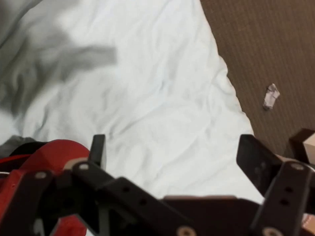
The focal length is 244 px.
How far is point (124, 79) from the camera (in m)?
0.48
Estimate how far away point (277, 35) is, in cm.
155.9
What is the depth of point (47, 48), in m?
0.42
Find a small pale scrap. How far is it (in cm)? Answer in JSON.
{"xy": [271, 97], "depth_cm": 163.7}
